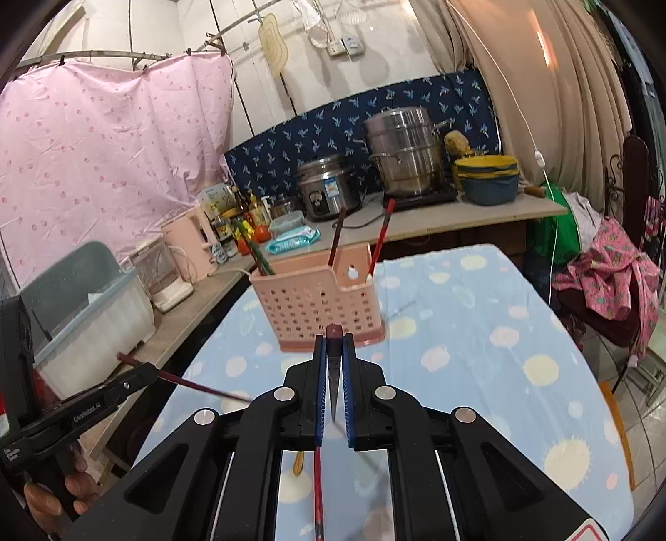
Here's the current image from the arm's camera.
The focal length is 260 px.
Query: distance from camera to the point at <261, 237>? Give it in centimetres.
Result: ~108.2 centimetres
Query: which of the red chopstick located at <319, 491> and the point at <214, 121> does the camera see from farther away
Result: the point at <214, 121>
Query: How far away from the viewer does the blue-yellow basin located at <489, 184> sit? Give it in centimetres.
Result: ~66.4 centimetres
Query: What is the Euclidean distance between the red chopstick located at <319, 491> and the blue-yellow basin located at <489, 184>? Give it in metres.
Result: ~0.857 metres
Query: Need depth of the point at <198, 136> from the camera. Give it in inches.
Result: ~40.6 inches
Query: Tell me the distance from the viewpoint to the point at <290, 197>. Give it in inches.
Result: ~50.3 inches
